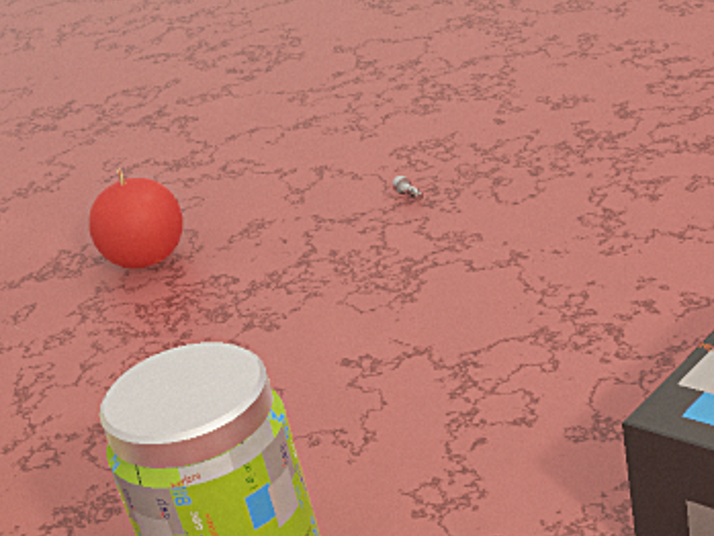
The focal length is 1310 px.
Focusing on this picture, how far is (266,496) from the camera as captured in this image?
1.589ft

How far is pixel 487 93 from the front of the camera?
99.1 cm

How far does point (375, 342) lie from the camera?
71.4 cm

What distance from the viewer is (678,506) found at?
19.73 inches

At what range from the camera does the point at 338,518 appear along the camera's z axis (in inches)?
23.13

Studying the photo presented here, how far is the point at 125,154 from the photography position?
1.03m

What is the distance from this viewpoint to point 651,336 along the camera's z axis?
66.6 centimetres

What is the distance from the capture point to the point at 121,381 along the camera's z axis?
1.649 feet
